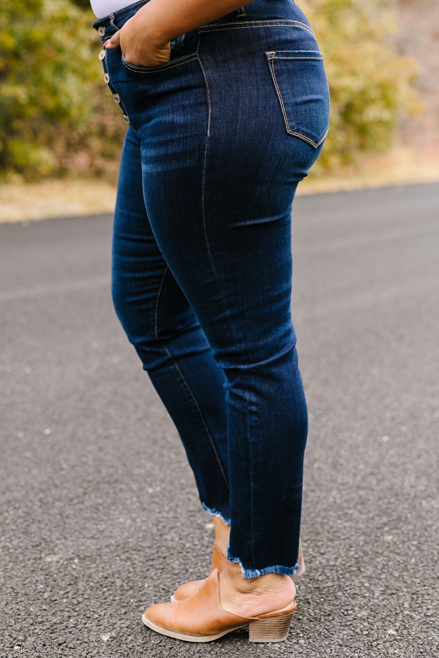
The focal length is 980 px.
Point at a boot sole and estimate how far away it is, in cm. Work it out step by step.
Location: (254, 630)
Endpoints: (148, 627), (289, 628)
Size in the image = sqrt((289 - 148)^2 + (628 - 627)^2) = 141 px
Real size ≈ 24.1 cm
Distance = focal length * real size / size in the image = 980 * 24.1 / 141 = 167.5 cm
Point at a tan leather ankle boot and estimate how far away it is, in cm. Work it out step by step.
Location: (214, 617)
Endpoints: (144, 613), (290, 622)
Size in the image = sqrt((290 - 144)^2 + (622 - 613)^2) = 146 px
Real size ≈ 25.1 cm
Distance = focal length * real size / size in the image = 980 * 25.1 / 146 = 168.5 cm
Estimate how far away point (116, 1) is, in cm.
153.2
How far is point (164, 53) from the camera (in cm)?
143.9
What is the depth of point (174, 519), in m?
2.145
